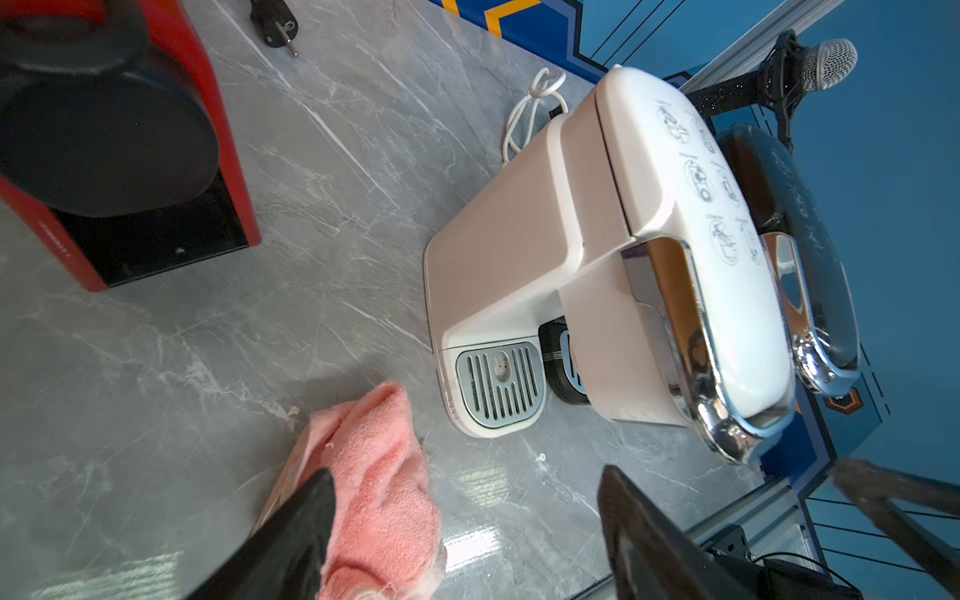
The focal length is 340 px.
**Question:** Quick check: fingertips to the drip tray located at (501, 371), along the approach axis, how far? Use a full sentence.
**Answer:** Depth-wise, along the approach, the drip tray located at (501, 371) lies in front of the fingers by 0.214 m.

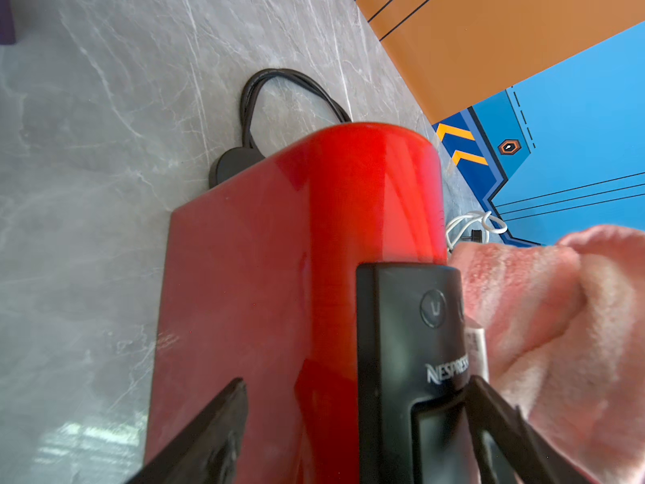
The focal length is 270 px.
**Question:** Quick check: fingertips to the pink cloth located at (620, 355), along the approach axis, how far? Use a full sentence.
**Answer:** Depth-wise, along the approach, the pink cloth located at (620, 355) lies in front of the fingers by 0.014 m.

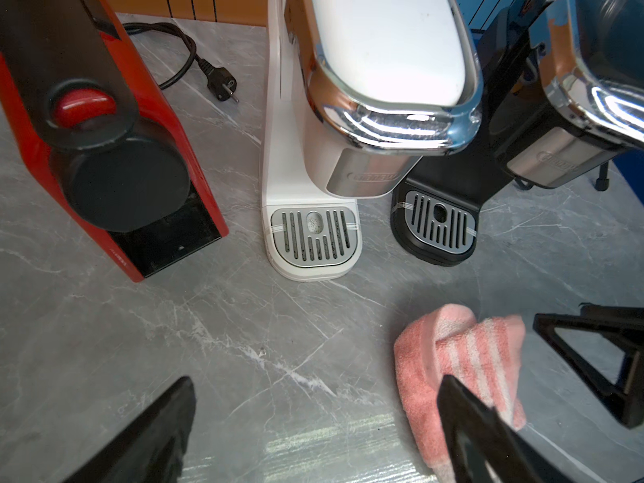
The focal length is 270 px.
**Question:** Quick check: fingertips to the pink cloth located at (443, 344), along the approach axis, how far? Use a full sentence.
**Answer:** Depth-wise, along the approach, the pink cloth located at (443, 344) lies in front of the fingers by 0.122 m.

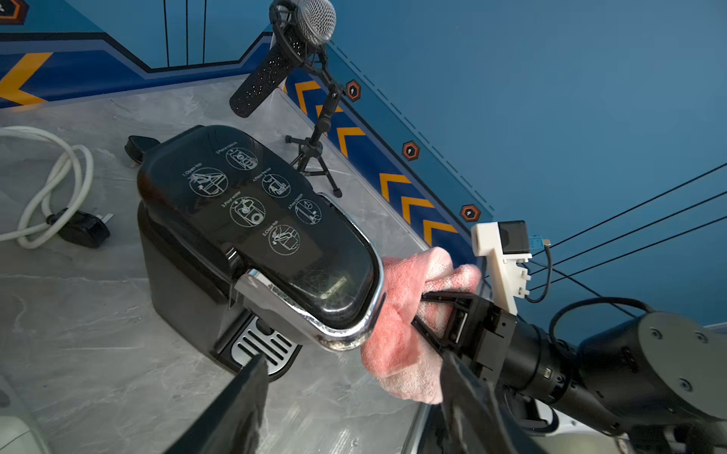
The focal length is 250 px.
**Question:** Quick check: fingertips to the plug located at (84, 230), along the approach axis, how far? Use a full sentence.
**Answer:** Depth-wise, along the approach, the plug located at (84, 230) lies in front of the fingers by 0.193 m.

